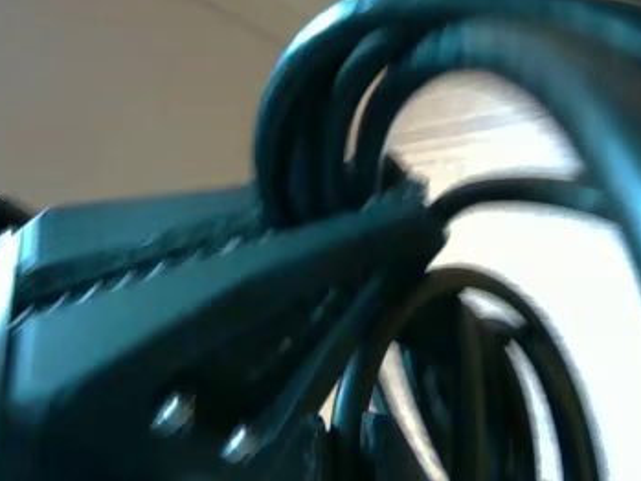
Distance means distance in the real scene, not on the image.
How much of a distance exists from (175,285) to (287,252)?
0.81 inches

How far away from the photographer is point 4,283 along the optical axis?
0.117 meters

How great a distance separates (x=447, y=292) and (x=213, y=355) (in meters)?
0.048

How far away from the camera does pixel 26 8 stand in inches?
31.46

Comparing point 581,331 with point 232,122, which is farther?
point 232,122

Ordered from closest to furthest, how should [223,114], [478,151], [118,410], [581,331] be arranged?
[118,410]
[581,331]
[478,151]
[223,114]

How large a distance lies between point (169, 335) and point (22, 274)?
0.036 metres

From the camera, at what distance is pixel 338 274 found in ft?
0.361

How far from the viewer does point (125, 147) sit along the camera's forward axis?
0.864m

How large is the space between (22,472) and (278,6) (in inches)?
35.68

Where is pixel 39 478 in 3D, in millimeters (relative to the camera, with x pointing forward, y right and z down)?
(99, -45, 38)

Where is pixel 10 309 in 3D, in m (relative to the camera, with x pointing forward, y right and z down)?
(0.112, -0.057, 0.013)

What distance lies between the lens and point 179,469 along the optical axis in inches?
4.59

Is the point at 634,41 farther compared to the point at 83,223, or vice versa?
the point at 83,223

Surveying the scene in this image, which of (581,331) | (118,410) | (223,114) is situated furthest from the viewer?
(223,114)

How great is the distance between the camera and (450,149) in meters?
0.560

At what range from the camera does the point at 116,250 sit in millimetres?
117

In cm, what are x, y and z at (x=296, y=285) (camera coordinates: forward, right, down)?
(10.8, -0.4, 0.8)

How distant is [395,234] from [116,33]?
838 mm

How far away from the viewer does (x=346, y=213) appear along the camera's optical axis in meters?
0.113

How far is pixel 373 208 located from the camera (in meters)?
0.111

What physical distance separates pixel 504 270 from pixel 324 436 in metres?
0.387

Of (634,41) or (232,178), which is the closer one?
(634,41)
